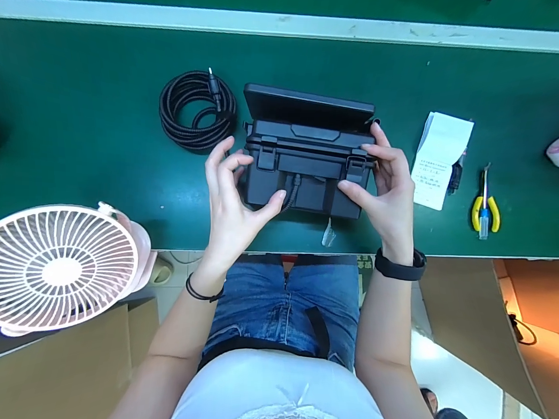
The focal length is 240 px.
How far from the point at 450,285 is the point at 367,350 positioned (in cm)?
69.9

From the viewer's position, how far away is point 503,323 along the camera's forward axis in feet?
2.205

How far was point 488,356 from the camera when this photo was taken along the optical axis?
74.3 centimetres

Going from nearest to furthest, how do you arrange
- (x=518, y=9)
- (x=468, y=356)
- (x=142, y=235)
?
1. (x=142, y=235)
2. (x=518, y=9)
3. (x=468, y=356)

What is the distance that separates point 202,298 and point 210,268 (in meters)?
0.049

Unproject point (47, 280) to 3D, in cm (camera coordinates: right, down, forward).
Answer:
(-26.4, 8.0, 26.9)

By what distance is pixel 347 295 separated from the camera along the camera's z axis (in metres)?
0.542

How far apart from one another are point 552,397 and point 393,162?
121.8 centimetres

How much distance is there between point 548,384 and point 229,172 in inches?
52.56

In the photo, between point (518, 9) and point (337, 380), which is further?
point (518, 9)

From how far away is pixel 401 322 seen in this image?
0.348m

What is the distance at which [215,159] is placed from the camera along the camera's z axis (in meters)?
0.306

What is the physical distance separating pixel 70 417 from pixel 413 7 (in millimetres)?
1573

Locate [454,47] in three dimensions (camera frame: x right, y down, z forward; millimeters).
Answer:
(333, -309, 452)

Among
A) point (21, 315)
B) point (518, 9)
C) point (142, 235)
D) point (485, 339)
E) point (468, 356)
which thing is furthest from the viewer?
point (468, 356)

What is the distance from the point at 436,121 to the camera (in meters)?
0.418

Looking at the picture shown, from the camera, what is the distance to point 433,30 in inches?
18.24

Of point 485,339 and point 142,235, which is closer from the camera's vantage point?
point 142,235

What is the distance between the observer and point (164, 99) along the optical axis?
380 mm

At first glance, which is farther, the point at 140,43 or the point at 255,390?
the point at 140,43

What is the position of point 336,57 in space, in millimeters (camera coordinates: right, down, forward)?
(108, -289, 453)

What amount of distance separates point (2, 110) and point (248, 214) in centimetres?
49.1

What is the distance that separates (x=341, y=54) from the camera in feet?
1.479
